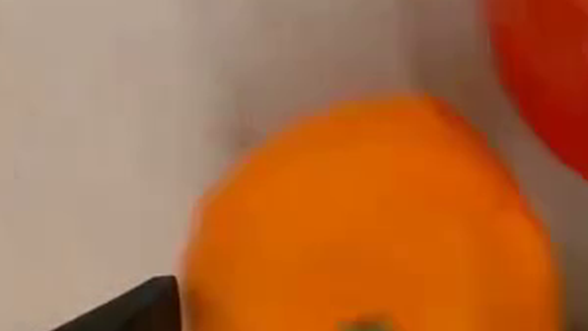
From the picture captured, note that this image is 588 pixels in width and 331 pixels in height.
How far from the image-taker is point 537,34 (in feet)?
0.290

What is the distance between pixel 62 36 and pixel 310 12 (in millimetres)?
58

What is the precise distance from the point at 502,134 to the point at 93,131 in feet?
0.312

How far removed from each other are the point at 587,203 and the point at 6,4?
0.141 m

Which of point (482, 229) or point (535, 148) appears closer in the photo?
point (482, 229)

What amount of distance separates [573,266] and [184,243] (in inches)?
3.68

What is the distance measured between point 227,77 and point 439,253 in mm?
71

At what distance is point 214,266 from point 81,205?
0.065m

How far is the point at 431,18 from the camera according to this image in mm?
139

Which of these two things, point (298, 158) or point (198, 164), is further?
point (198, 164)

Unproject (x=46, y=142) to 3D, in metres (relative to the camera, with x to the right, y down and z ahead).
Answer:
(-0.058, -0.005, 0.159)

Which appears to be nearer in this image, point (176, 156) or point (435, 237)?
point (435, 237)

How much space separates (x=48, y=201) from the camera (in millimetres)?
162

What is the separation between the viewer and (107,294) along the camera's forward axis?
16.4 cm

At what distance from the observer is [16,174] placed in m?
0.161

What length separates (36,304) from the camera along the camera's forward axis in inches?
6.60

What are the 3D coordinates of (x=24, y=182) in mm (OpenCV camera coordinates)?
(-65, 4, 161)

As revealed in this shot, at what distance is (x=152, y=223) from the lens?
15.8 centimetres

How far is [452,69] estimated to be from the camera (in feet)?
0.459

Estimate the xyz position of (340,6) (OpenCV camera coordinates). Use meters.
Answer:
(0.011, -0.035, 0.142)

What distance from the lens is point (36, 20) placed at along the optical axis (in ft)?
0.502
